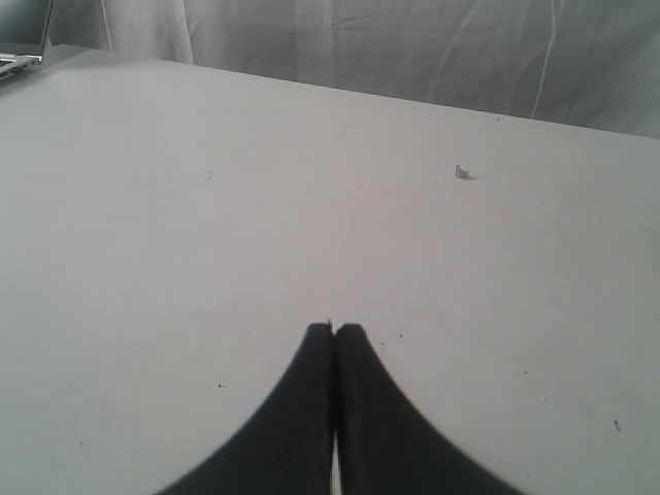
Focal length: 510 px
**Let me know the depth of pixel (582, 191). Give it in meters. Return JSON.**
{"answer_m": 0.489}

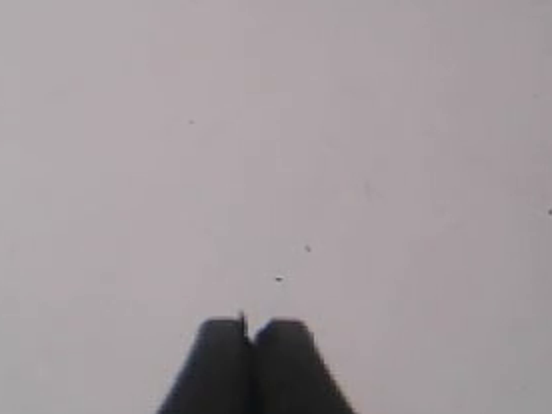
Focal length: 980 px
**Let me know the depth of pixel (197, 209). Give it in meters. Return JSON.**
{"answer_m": 0.351}

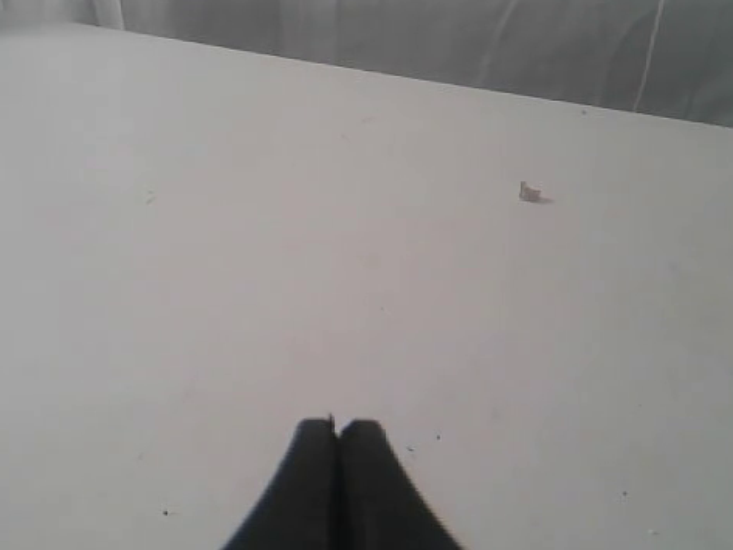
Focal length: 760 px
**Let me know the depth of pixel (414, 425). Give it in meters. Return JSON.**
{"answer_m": 0.329}

